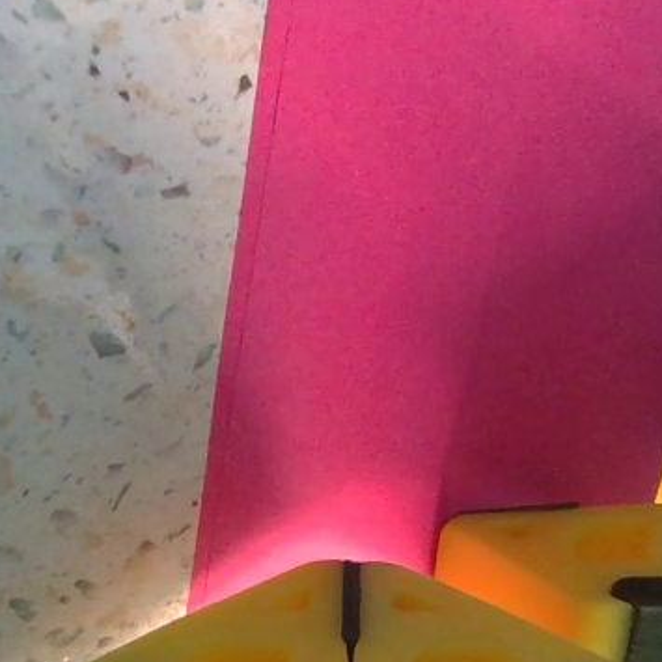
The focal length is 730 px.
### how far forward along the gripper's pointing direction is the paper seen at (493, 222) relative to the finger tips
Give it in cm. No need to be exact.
3 cm.

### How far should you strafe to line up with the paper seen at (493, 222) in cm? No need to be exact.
Right 2 cm.

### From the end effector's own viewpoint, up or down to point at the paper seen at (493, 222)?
Up.

